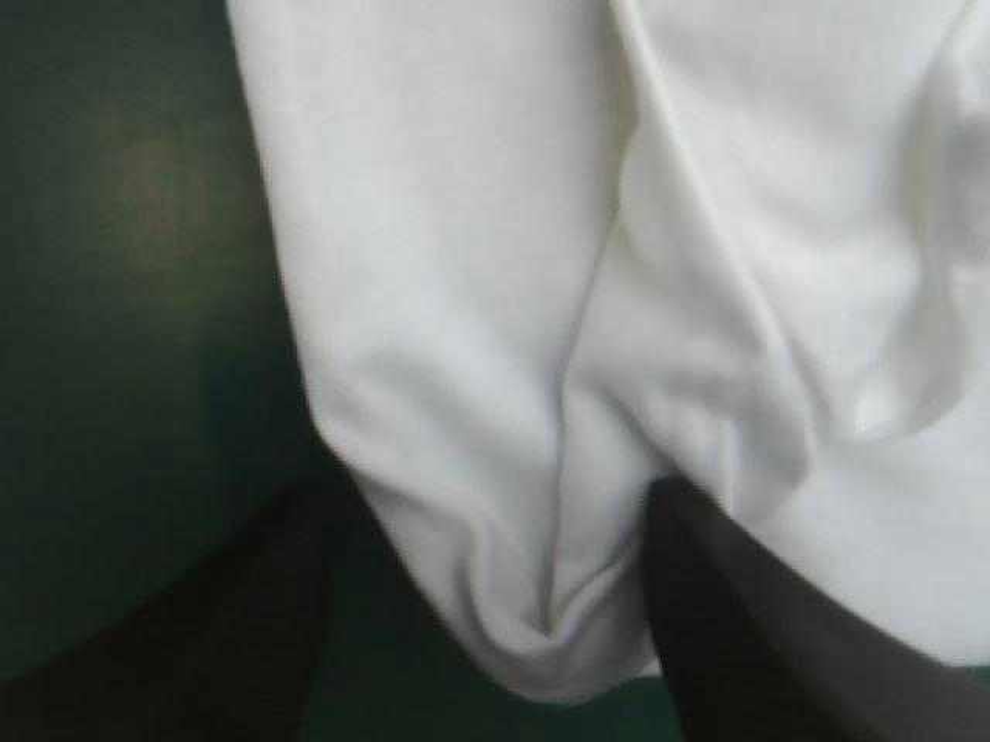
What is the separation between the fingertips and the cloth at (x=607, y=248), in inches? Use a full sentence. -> The cloth at (x=607, y=248) lies roughly 1.9 inches from the fingertips.
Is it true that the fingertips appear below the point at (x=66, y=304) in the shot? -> Yes.
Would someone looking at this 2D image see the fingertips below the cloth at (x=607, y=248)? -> Yes.
